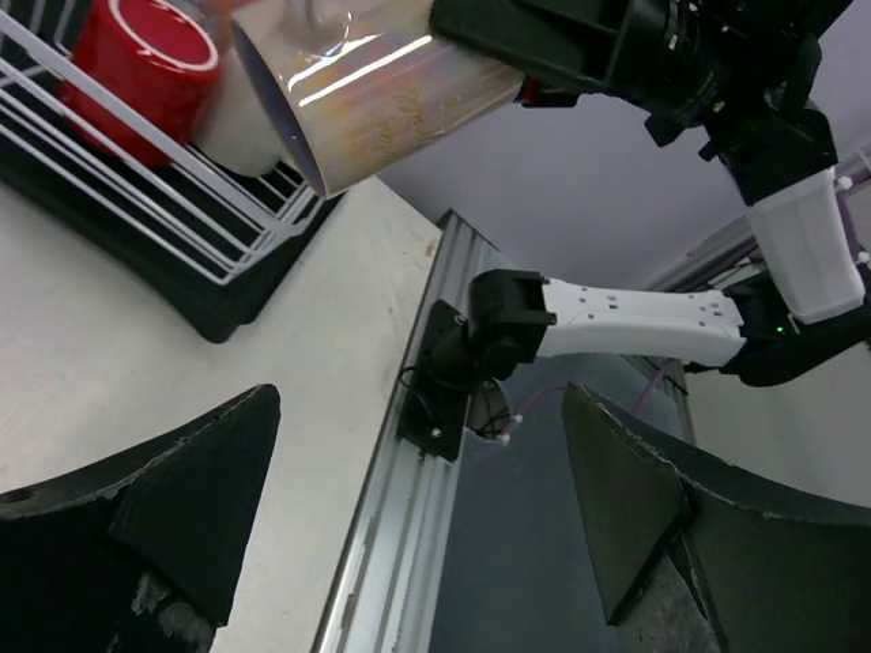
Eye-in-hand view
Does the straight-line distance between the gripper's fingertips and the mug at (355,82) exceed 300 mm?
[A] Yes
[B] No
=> [B] No
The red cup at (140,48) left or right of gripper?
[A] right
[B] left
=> [B] left
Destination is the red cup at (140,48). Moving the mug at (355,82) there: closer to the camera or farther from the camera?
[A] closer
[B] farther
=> [B] farther
